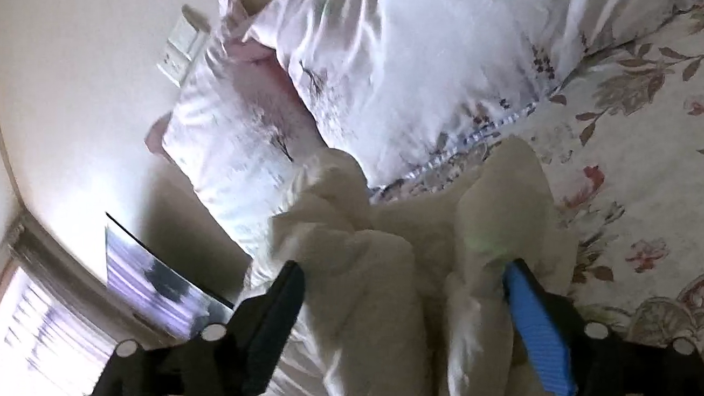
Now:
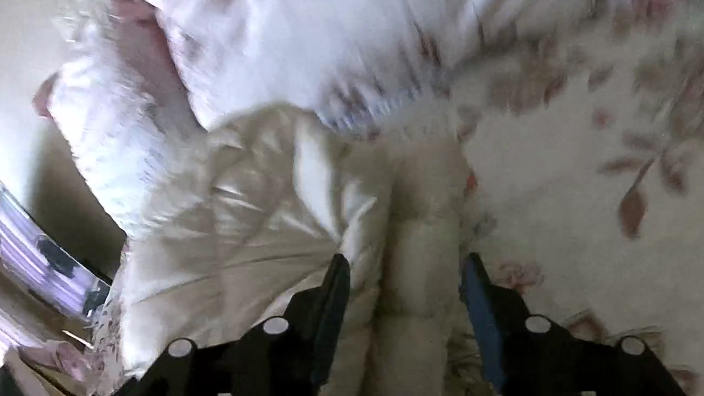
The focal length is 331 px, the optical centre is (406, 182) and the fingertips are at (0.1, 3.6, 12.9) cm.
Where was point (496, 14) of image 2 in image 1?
[594, 22]
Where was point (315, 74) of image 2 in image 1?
[443, 94]
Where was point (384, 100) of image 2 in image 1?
[508, 113]
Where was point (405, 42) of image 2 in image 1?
[521, 58]
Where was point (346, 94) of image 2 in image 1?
[474, 111]
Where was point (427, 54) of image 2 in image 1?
[541, 66]
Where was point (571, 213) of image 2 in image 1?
[684, 192]
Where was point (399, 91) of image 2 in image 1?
[521, 104]
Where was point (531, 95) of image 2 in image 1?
[636, 93]
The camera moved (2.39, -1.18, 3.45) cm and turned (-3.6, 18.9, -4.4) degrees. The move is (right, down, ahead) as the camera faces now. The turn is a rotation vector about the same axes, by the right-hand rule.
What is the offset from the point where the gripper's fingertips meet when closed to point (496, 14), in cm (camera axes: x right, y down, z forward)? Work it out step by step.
In image 1: (594, 22)
Lens distortion: too large to triangulate
Depth ≈ 28.0 cm
Right of the camera ≈ 8.7 cm
Down from the camera ≈ -16.1 cm
Offset = (right, down, depth) − fingertips = (8.7, -16.1, 28.0) − (0.1, 3.6, 12.9) = (8.6, -19.7, 15.1) cm
Would the fingertips close on that exact spot? no
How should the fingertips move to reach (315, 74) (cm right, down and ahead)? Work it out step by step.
In image 1: (443, 94)
Lens distortion: too large to triangulate
Depth ≈ 31.4 cm
Right of the camera ≈ -9.2 cm
Down from the camera ≈ -11.0 cm
Offset = (right, down, depth) − fingertips = (-9.2, -11.0, 31.4) − (0.1, 3.6, 12.9) = (-9.3, -14.6, 18.5) cm
Would the fingertips close on that exact spot? no
